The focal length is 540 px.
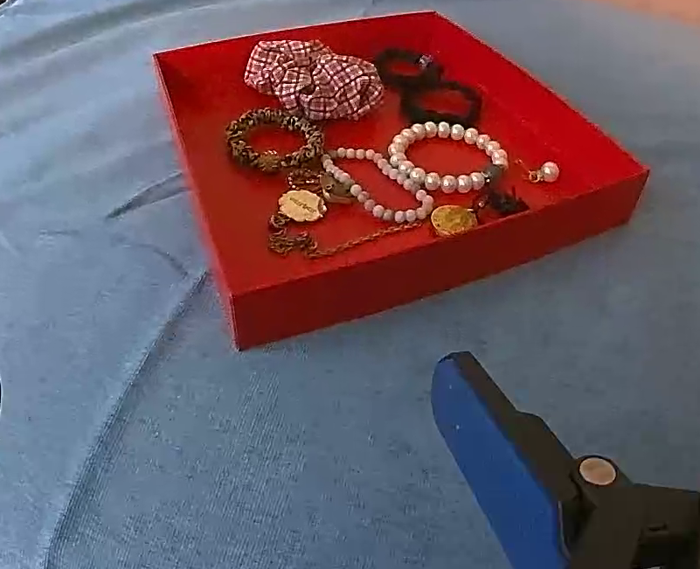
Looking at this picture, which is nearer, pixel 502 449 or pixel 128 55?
pixel 502 449

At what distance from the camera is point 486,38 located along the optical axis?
1.492ft

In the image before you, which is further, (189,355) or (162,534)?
(189,355)

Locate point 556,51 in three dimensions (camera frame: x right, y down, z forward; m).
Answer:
(0.203, -0.203, 0.443)

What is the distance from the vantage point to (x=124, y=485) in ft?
0.604

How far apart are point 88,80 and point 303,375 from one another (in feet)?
1.051

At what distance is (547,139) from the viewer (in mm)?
335

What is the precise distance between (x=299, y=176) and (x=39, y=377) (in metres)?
0.175

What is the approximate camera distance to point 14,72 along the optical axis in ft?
1.230

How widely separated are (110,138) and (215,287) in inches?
6.29

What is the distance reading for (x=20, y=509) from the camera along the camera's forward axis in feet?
0.564

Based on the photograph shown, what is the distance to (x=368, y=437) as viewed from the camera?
0.664 ft

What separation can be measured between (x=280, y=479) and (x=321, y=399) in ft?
0.119

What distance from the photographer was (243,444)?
0.651ft

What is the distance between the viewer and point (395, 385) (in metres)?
0.218

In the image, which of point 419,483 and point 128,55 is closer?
point 419,483

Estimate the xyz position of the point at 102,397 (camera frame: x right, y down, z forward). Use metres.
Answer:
(-0.101, 0.050, 0.205)

